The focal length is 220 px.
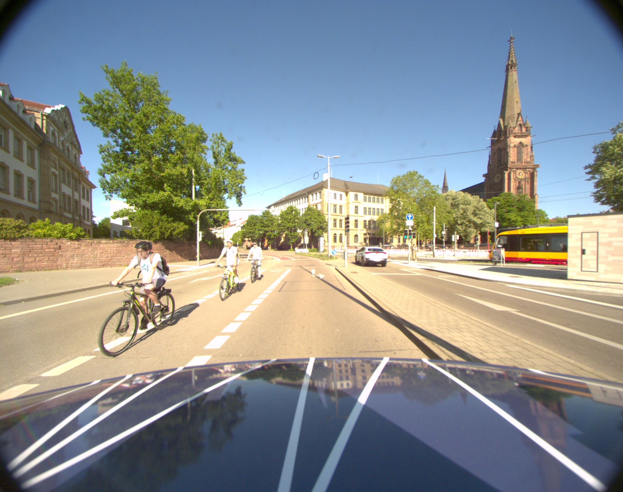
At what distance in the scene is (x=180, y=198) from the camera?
21813 mm

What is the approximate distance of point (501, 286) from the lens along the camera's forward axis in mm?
9198

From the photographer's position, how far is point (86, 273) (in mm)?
14448

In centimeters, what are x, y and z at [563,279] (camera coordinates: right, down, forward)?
(1229, 152, 1071)

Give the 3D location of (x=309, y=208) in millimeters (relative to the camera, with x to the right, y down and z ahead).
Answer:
(-733, -10937, 59731)

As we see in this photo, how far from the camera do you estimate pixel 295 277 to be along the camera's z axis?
1218 centimetres

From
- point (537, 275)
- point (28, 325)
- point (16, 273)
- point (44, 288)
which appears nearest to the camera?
point (28, 325)

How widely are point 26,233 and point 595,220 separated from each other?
30.8 meters

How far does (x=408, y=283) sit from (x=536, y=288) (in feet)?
14.8

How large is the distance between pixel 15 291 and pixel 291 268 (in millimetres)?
13214

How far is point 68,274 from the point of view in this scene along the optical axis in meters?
13.8

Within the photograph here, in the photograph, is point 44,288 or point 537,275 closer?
point 44,288

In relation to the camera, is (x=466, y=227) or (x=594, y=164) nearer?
(x=594, y=164)

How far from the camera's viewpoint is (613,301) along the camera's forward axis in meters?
6.65

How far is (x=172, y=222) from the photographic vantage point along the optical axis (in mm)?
21703

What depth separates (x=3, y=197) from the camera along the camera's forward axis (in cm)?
2188

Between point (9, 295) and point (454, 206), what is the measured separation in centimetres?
7461

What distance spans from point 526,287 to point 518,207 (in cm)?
8205

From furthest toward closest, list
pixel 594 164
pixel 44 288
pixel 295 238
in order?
pixel 295 238 > pixel 594 164 > pixel 44 288

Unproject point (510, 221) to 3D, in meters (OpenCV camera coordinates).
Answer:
(59.26, -8.11, 65.54)

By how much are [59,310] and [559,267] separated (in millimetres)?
25683

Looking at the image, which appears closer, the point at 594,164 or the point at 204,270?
the point at 204,270

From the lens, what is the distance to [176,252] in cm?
2319
